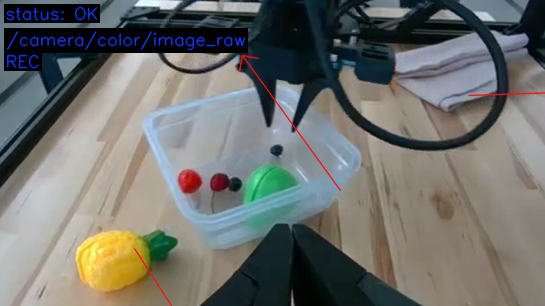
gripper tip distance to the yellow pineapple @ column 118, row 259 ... 9in.
